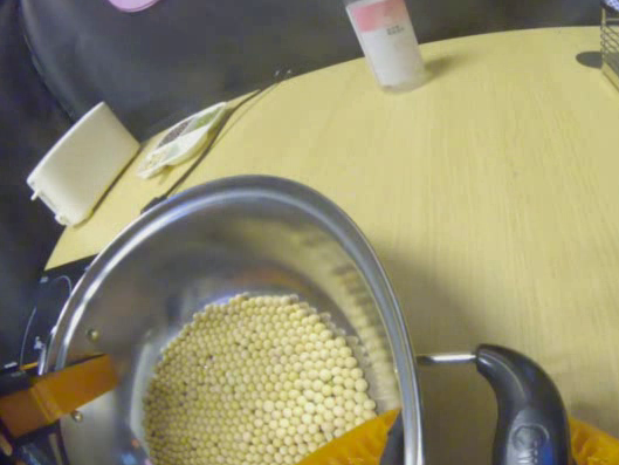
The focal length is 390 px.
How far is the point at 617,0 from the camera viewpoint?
208 millimetres

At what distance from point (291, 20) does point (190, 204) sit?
1.552 feet

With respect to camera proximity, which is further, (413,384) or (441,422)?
(441,422)

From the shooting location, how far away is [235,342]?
23.6 centimetres

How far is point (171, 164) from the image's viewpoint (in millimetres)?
559

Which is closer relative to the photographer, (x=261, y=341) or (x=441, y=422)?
(x=441, y=422)

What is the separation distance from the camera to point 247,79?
0.652 metres

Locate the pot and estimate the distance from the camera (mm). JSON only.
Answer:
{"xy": [222, 204], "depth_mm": 215}

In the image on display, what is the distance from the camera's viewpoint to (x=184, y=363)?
0.246m

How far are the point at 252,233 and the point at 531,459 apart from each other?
0.183m

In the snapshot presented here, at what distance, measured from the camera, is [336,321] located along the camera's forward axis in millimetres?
203

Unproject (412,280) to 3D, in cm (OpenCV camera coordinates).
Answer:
(6.4, 3.4, 22.8)

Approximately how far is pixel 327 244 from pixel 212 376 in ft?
0.451

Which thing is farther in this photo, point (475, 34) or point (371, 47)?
point (475, 34)

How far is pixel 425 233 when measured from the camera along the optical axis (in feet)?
0.812

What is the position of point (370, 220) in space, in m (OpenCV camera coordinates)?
(0.046, -0.010, 0.282)

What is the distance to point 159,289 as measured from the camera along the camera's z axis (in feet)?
0.849

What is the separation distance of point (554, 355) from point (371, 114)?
13.14 inches
